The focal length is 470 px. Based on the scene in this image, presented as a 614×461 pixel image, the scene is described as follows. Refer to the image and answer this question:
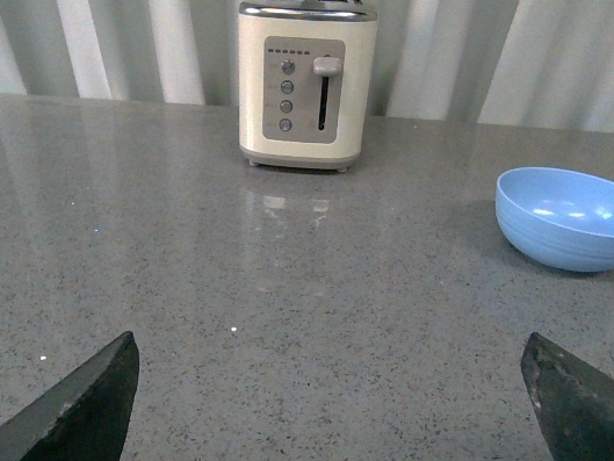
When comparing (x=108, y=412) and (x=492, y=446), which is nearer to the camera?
(x=108, y=412)

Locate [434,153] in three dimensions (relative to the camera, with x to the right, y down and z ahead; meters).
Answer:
(0.183, -0.110, 0.683)

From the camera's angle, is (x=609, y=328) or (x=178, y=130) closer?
(x=609, y=328)

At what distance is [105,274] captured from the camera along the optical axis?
1.224 feet

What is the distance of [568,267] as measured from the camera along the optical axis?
1.313 ft

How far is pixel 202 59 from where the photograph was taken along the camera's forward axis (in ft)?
2.635

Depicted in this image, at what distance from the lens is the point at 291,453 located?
24.3 cm

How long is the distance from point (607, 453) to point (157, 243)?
392 mm

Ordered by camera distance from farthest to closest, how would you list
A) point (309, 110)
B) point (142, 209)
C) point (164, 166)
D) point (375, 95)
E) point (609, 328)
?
point (375, 95), point (164, 166), point (309, 110), point (142, 209), point (609, 328)

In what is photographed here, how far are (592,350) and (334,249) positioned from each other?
0.699 feet

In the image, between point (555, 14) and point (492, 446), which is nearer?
point (492, 446)

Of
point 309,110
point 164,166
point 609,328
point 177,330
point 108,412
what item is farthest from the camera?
point 164,166

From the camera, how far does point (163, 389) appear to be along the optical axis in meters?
0.273

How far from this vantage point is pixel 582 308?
375 millimetres

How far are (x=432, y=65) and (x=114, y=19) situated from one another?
534mm

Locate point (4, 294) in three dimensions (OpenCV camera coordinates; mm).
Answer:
(-234, 49, 342)

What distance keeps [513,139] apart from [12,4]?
2.831ft

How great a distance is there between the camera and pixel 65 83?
0.838m

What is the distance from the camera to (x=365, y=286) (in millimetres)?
382

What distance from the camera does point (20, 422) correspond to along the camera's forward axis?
0.219 ft

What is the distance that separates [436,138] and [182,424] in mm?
618

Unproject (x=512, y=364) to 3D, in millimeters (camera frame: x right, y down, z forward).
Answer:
(138, 90, 314)

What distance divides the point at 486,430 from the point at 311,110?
0.374m
